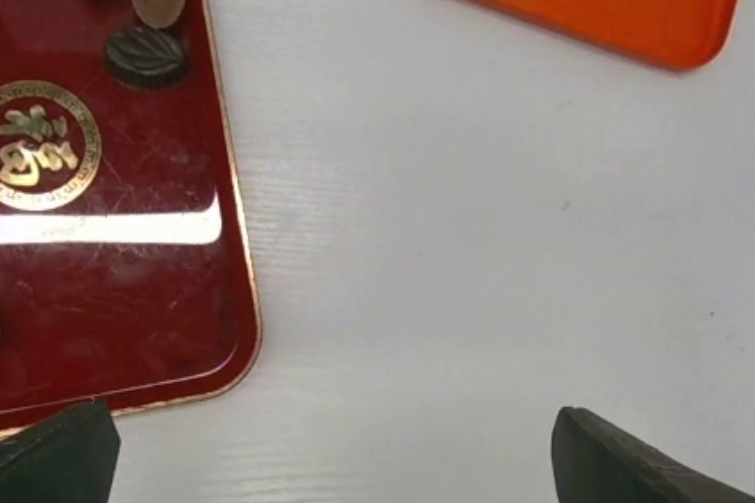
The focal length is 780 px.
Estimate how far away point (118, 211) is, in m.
0.337
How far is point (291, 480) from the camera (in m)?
0.356
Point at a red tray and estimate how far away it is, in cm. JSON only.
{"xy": [111, 279], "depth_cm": 33.6}
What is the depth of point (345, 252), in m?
0.360
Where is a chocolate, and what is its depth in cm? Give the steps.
Position in the image: (147, 56)
Edge pixels: (106, 57), (186, 57)
Apparent size = 186 − 106 = 80 px
Physical size ≈ 3.3 cm
Distance from the camera = focal length × physical size ÷ apparent size = 780 × 3.3 ÷ 80 = 32.2 cm
